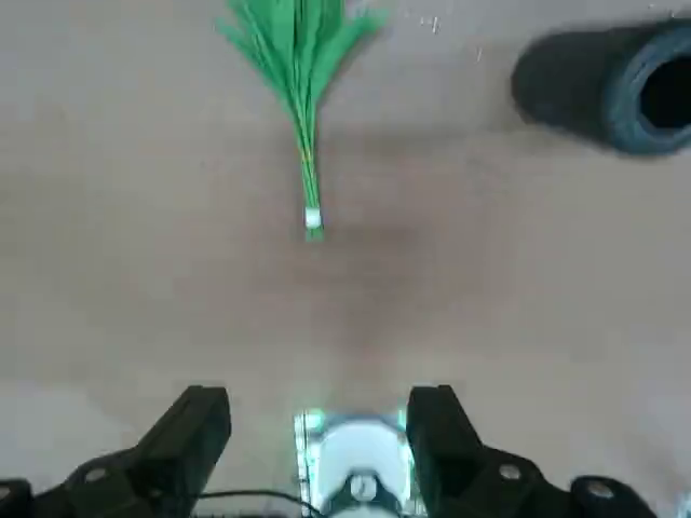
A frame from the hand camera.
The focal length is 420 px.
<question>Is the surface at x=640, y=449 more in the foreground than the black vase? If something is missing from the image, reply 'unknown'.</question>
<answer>no</answer>
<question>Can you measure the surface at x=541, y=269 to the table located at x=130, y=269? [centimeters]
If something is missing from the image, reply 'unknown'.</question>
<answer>approx. 55.8 centimeters</answer>
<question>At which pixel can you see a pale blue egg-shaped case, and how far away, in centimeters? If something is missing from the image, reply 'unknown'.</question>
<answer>unknown</answer>
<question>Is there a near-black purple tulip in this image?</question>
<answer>no</answer>
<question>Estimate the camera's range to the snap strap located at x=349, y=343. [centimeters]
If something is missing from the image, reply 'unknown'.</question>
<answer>unknown</answer>
